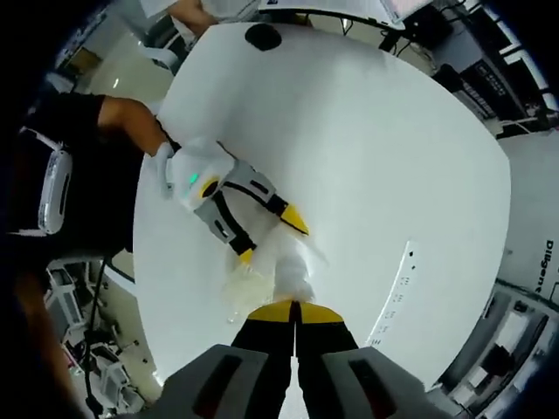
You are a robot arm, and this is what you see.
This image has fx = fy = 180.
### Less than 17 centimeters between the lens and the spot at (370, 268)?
no

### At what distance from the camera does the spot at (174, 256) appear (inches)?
approximately 11.3 inches

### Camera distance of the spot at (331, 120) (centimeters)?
approximately 27.0 centimeters

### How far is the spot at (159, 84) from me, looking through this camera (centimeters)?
approximately 53.0 centimeters

